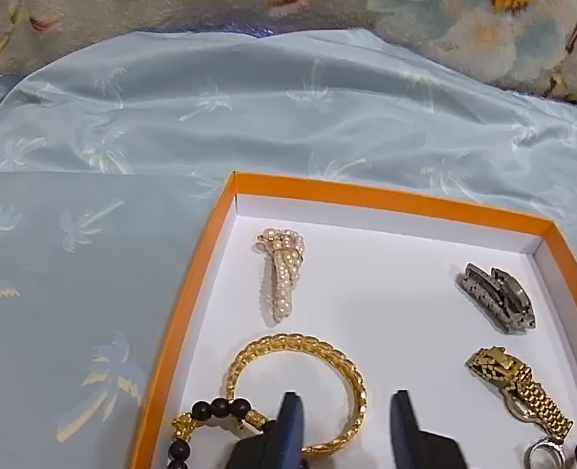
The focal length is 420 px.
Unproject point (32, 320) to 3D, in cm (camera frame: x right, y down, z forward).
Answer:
(-13.6, 3.9, 18.9)

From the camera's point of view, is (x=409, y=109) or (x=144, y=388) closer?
(x=144, y=388)

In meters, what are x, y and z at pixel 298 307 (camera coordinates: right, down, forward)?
(0.005, 0.036, 0.207)

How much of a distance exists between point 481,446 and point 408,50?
1.153ft

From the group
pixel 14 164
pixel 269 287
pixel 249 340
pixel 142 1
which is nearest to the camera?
pixel 249 340

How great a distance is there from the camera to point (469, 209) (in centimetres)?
24.0

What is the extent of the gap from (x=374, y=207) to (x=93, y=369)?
0.584 feet

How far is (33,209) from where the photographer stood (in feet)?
0.84

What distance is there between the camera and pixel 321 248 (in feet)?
0.79

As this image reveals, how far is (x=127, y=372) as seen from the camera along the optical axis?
0.564 ft

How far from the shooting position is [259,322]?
0.20m

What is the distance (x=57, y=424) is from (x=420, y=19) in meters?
0.42

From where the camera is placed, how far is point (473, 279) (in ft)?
0.71

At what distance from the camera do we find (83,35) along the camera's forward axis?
1.183 feet

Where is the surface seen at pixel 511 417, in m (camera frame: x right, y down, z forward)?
(0.102, 0.083, 0.160)

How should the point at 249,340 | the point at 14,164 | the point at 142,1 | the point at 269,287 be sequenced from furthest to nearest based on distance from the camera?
1. the point at 142,1
2. the point at 14,164
3. the point at 269,287
4. the point at 249,340

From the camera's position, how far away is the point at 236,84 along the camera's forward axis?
0.33 meters

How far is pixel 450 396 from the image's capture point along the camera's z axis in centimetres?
17.0

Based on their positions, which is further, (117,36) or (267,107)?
(117,36)

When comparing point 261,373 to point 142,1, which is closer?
point 261,373

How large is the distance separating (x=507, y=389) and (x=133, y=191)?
0.26m

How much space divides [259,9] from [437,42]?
17.6 centimetres

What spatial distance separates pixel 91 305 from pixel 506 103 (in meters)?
0.34
